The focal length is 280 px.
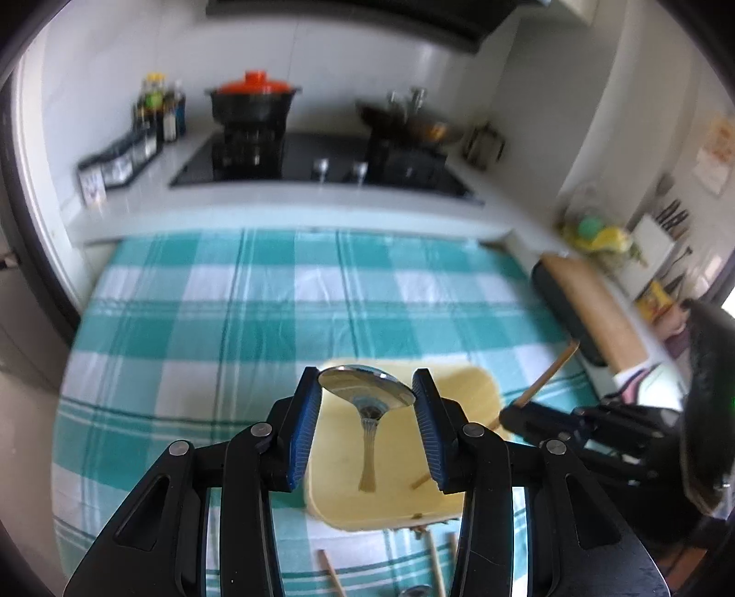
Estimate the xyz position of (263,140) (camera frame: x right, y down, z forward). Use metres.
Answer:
(-0.249, -0.403, 0.582)

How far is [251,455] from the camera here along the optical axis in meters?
0.07

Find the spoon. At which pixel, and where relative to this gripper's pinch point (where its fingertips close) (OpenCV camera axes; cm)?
(368, 396), offset (0.1, 0.4, -1.5)

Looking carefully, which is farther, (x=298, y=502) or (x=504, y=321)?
(x=504, y=321)

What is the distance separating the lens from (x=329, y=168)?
607mm

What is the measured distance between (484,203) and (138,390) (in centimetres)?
82.3

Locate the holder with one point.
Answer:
(400, 501)

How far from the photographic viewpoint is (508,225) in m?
0.62

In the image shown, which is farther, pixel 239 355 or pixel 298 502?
pixel 239 355

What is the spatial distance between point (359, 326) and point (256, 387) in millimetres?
164

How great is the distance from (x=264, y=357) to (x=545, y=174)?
3.016 ft

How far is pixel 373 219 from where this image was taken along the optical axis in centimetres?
53.2

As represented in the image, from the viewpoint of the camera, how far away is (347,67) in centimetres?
70.1

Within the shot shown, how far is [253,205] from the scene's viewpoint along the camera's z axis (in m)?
0.45

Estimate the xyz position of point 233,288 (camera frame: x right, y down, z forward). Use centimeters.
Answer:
(-19.6, -2.3, 39.0)

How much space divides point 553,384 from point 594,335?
135 mm

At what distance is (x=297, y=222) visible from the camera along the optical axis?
49.9cm

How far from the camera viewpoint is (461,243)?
609 mm

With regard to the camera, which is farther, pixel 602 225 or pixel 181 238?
pixel 602 225
